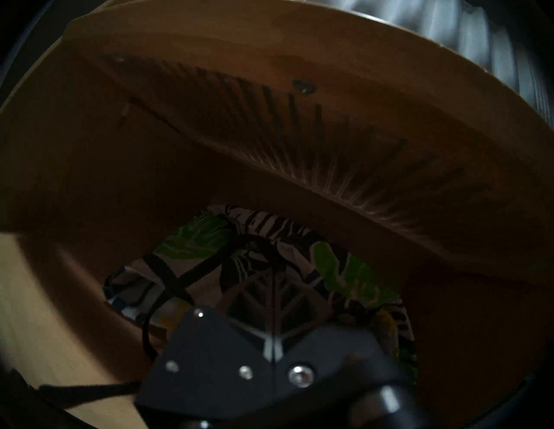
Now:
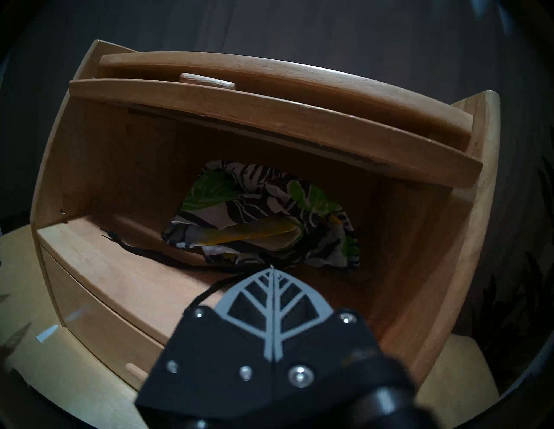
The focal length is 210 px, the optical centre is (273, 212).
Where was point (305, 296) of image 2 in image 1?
on the gripper
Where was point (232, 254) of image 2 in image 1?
hidden
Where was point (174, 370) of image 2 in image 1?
on the gripper
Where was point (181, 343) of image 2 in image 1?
on the gripper
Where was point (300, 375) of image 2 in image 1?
on the gripper
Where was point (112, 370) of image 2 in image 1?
out of view
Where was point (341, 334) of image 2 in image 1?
on the gripper
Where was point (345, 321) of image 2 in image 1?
on the gripper
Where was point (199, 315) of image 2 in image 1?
on the gripper
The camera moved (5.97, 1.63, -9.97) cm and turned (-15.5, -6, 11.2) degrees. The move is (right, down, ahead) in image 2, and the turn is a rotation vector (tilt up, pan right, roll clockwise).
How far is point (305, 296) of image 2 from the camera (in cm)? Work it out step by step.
In image 1: it moves with the camera, so can't triangulate
Depth by eye: about 8.6 cm
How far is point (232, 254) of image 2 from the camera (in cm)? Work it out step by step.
In image 1: hidden, so can't triangulate
Depth by eye: about 23.1 cm
